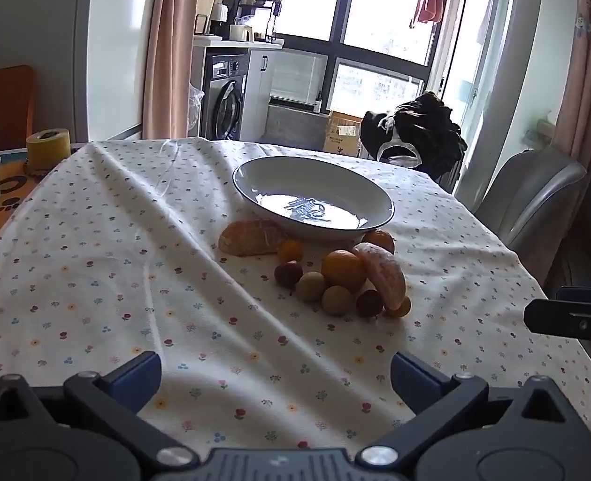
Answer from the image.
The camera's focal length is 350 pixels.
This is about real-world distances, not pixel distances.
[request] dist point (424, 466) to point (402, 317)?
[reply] 27.2 cm
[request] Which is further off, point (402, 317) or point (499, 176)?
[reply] point (499, 176)
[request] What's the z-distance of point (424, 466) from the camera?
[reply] 5.2 cm
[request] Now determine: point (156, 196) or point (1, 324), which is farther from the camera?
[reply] point (156, 196)
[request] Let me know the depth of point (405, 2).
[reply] 219.3 cm
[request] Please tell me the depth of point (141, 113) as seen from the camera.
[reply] 116.5 cm
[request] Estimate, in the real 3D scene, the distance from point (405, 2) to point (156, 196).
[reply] 278.1 cm
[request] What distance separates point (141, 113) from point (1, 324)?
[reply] 115.7 cm
